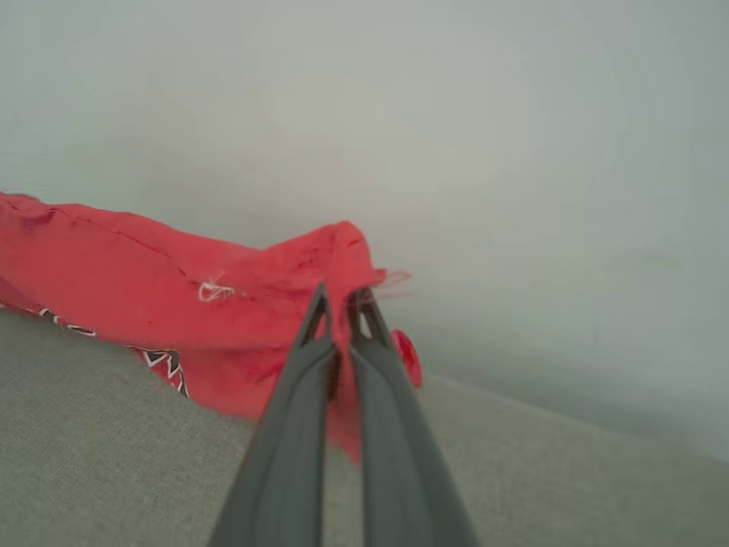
Q: Say how far the surface at (178, 44) is from the surface at (93, 357). Answer in mm.
A: Roughly 268 mm.
Q: Farther one, the surface at (29, 146) or the surface at (93, 357)?
A: Farther: the surface at (29, 146)
Q: How far is the surface at (621, 115) from me, looking through this camera? Answer in mm.
A: About 242 mm from the camera.
Q: Who's farther from the camera here, the surface at (343, 61) or the surface at (553, 240)?
A: It would be the surface at (553, 240).
Q: What's the z-distance of the surface at (178, 44) from the camera? Answer in mm.
A: Around 292 mm.
